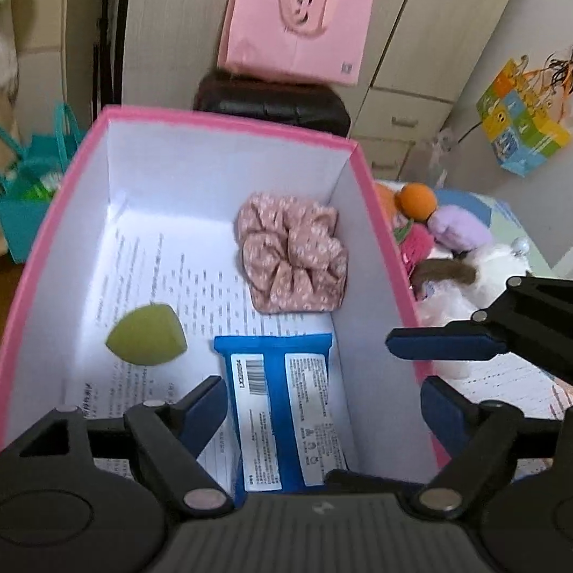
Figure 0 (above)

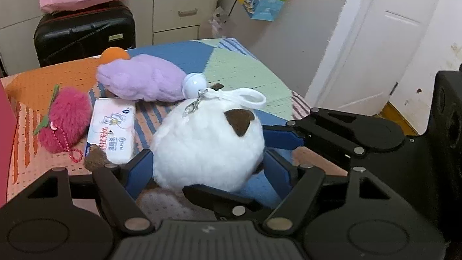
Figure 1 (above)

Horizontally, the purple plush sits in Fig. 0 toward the right.
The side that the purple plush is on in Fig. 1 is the left.
